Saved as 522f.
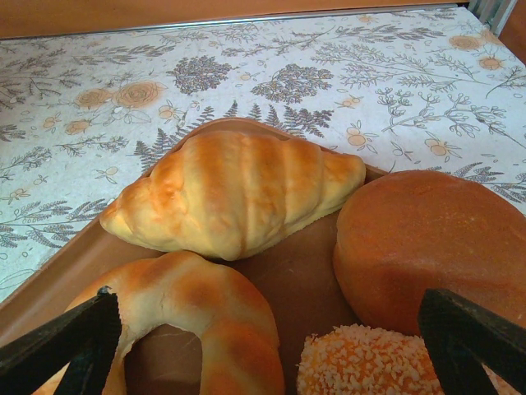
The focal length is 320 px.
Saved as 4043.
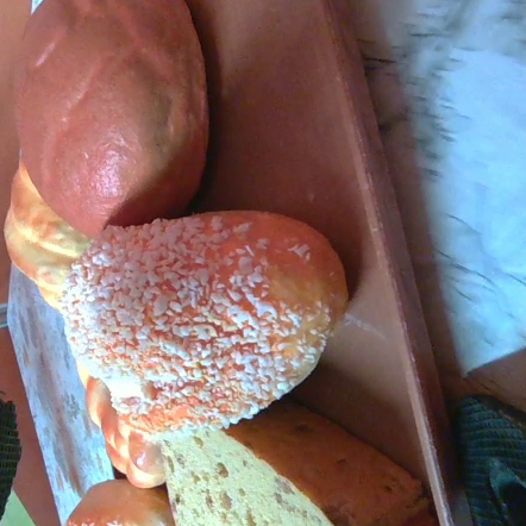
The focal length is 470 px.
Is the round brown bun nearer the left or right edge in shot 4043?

left

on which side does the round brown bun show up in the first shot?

right

